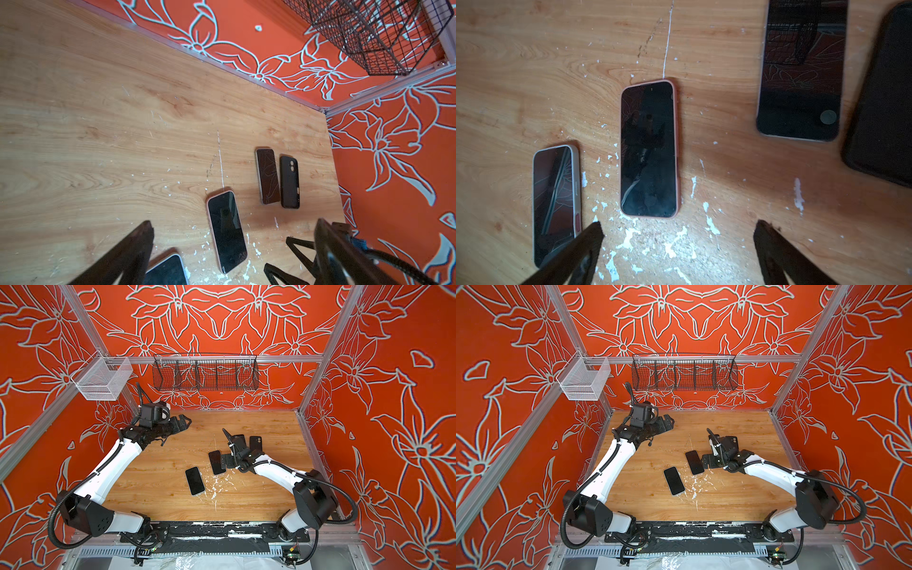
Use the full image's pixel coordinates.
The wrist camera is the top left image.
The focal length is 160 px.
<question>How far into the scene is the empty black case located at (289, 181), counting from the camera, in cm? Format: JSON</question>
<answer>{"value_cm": 51.5}</answer>
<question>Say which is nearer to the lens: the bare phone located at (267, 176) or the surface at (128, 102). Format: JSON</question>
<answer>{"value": "surface at (128, 102)"}</answer>
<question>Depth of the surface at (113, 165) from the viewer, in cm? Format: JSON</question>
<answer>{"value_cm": 29.1}</answer>
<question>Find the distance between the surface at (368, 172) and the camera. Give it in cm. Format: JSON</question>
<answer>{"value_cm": 65.5}</answer>
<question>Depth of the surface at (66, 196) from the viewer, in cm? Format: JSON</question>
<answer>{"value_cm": 25.0}</answer>
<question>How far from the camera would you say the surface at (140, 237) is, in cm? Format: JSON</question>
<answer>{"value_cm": 7.8}</answer>
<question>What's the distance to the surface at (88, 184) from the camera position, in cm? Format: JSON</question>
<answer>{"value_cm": 26.6}</answer>
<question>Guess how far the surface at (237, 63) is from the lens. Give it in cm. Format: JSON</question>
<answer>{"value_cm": 52.2}</answer>
